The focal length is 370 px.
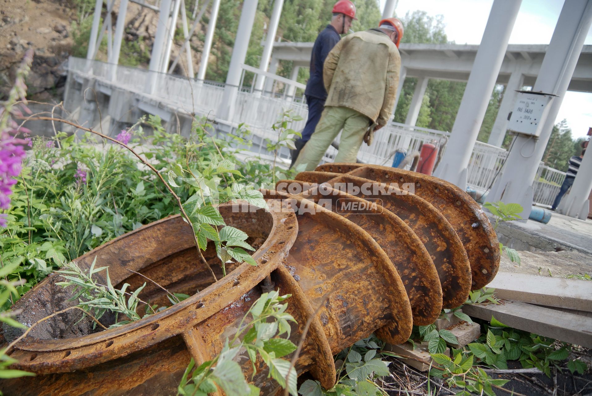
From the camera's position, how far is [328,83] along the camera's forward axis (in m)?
4.47

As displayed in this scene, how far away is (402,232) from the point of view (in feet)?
5.72

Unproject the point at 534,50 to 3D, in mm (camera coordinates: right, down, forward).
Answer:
(9085, -5604, 14273)

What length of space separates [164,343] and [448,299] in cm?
141

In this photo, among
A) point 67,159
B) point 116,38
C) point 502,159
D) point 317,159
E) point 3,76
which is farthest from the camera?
point 3,76

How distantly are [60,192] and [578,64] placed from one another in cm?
1599

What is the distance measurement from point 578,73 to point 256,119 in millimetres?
11309

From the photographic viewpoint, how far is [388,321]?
1.68 m

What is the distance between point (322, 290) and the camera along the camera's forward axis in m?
1.52

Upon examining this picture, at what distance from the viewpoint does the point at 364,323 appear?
5.17 ft

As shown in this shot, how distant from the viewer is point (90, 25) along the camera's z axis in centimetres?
3064

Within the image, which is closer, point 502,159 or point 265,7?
point 502,159

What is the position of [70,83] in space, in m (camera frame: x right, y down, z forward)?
(-14.38, -7.27, 23.89)

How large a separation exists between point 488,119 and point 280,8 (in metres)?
47.4

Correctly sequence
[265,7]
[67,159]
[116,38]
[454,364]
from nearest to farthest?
[454,364] < [67,159] < [116,38] < [265,7]

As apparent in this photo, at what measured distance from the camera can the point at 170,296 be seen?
2.22m

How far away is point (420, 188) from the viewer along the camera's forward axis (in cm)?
212

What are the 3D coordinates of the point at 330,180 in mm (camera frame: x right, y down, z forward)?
(213, -111, 2340)

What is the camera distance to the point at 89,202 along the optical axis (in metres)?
2.64

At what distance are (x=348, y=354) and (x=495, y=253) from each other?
897 mm

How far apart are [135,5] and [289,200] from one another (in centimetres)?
3912

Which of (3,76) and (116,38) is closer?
(116,38)

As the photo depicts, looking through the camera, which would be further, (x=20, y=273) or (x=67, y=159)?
(x=67, y=159)
